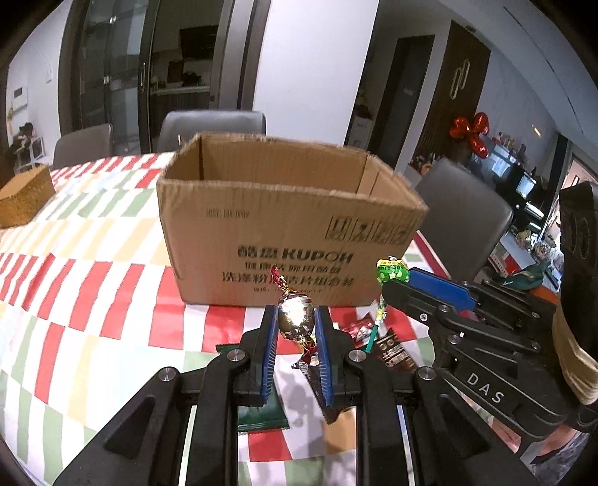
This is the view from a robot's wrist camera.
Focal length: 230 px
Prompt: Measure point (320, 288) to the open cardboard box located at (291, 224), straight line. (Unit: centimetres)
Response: 8.9 centimeters.

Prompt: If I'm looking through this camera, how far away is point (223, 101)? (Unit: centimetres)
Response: 123.1 centimeters.

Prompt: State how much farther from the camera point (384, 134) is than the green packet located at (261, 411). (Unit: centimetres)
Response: 266.4 centimeters.

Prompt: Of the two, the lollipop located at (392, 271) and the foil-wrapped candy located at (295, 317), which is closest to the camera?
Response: The foil-wrapped candy.

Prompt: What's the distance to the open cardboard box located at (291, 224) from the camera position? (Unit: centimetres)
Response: 17.7 centimeters.

